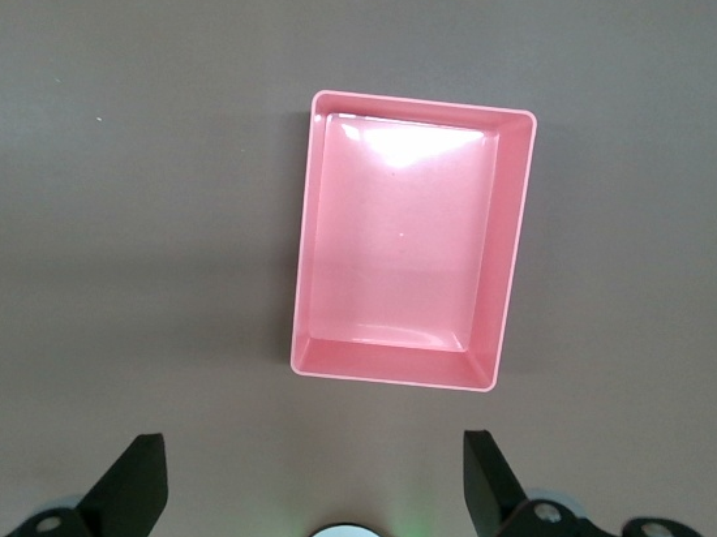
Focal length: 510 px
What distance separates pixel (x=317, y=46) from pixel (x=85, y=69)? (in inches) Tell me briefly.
Around 11.4 in.
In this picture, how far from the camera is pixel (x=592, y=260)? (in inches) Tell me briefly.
I'd estimate 26.2 in.
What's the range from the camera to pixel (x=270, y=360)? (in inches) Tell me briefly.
Looks like 27.2 in.
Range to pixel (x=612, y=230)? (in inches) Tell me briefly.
About 25.9 in from the camera.
